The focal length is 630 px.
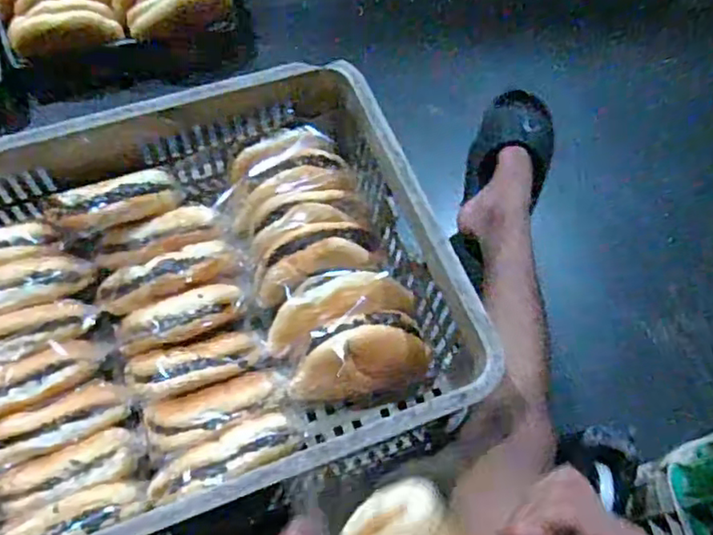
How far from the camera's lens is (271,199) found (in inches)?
28.24

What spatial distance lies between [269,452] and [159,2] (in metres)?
0.755

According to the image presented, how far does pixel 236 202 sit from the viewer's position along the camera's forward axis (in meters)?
0.739

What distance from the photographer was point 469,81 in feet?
3.328

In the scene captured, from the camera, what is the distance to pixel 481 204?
91.1 centimetres

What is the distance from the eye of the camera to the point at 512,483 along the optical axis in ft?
1.985

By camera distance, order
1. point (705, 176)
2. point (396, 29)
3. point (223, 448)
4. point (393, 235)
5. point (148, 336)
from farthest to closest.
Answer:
1. point (396, 29)
2. point (705, 176)
3. point (393, 235)
4. point (148, 336)
5. point (223, 448)

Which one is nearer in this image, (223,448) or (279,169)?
(223,448)

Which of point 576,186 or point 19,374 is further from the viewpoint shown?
point 576,186

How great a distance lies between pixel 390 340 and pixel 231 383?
0.547 ft

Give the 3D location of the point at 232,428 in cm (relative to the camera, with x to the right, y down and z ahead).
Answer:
(-11.6, 15.1, 59.3)

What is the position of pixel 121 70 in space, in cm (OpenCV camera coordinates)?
(-38.1, -31.9, 102.3)

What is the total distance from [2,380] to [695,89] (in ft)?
2.891

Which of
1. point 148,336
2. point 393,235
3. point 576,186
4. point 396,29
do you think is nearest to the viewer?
point 148,336

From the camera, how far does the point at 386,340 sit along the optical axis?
65.0cm

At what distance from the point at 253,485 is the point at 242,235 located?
316 mm

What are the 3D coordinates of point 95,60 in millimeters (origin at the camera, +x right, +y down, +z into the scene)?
(-416, -330, 1007)

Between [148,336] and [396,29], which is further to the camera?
[396,29]

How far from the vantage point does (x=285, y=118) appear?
751 mm

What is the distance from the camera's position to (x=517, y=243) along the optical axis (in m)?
0.844

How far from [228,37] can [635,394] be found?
878 millimetres

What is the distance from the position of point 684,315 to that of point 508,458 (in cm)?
47.0

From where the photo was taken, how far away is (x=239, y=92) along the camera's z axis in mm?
734
